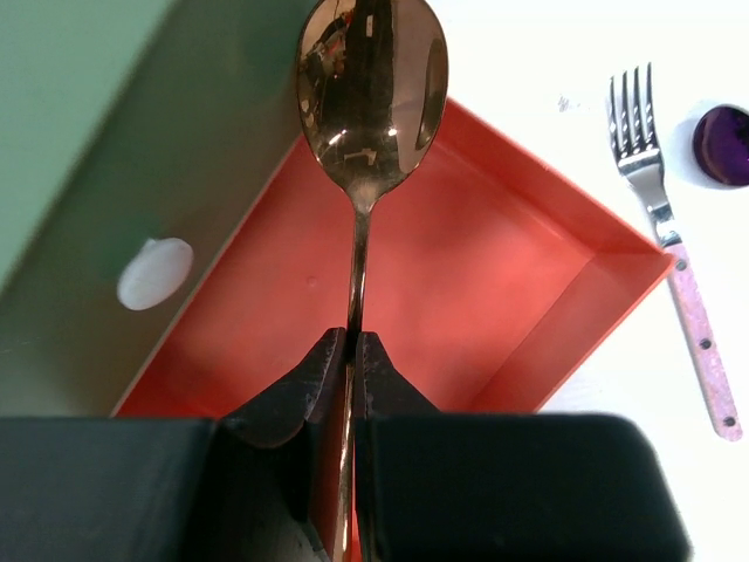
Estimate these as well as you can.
If the camera were level and pointing due north, would the white knob be toward the west or east?
west
The white knob would fall on which page of a book spread, left or right, if the image is printed as-is?
left
